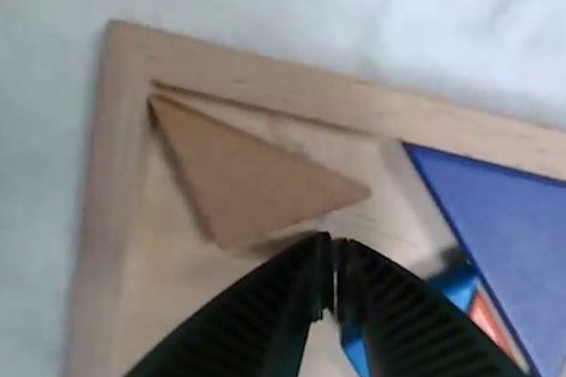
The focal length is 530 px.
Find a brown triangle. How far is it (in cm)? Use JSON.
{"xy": [249, 174], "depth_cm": 11.1}
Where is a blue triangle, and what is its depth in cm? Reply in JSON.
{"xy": [522, 233], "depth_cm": 11.4}
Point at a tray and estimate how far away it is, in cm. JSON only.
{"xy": [126, 150], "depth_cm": 10.9}
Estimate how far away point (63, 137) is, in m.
0.12
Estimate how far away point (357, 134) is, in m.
0.11
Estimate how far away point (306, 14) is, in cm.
10.9
